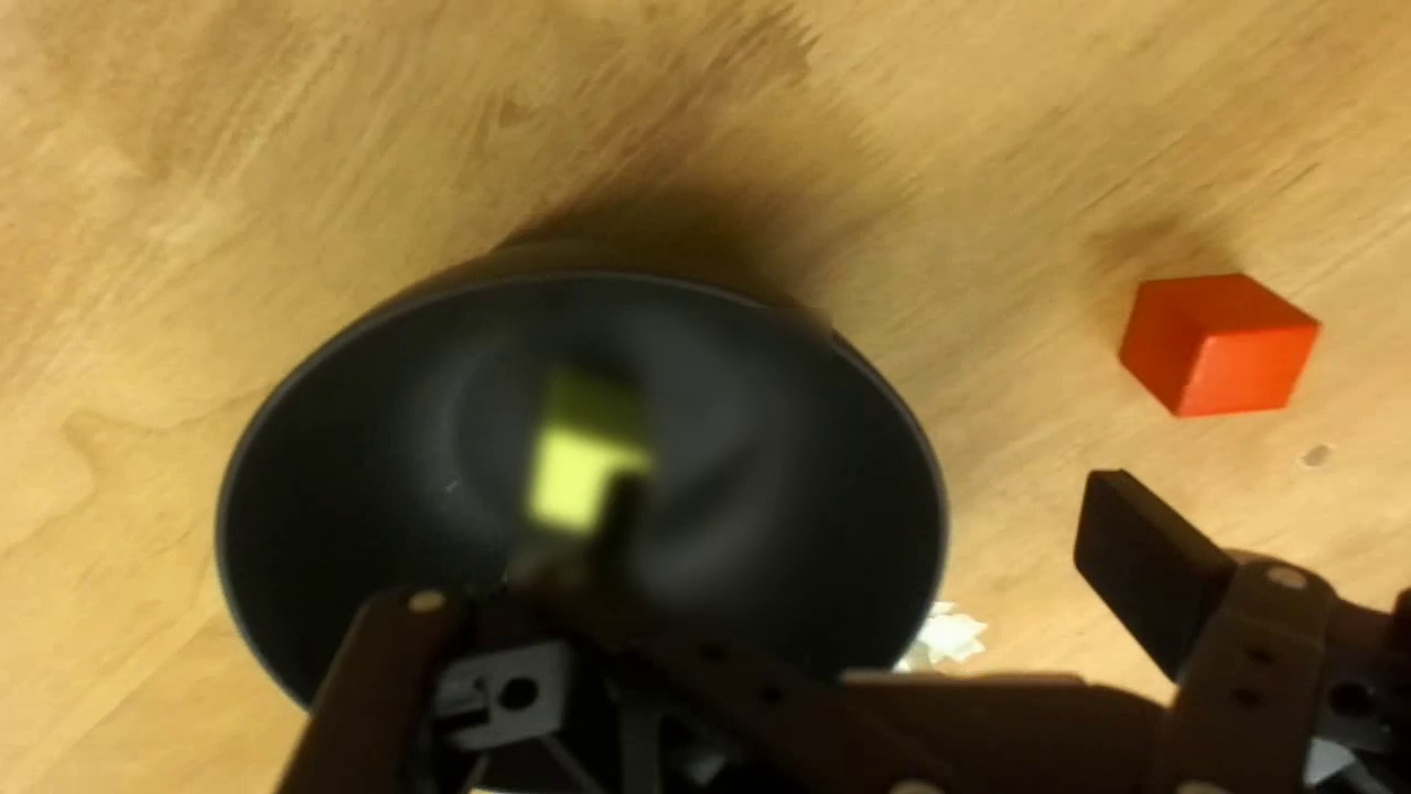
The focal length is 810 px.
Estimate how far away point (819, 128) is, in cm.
20.4
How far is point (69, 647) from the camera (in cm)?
27.6
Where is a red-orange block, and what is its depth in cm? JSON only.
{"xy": [1217, 343], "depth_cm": 21.1}
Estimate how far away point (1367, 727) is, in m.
0.114
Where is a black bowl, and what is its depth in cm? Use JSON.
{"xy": [786, 549], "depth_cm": 25.2}
